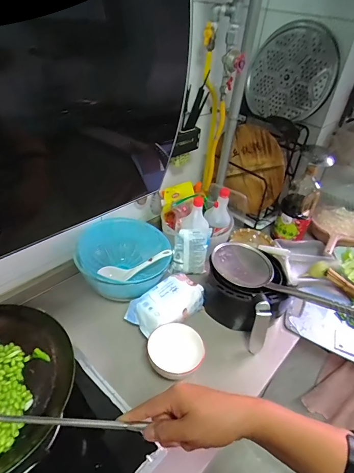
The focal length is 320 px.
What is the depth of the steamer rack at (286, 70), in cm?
101.3
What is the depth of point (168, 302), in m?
0.77
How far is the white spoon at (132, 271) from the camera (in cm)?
86.6
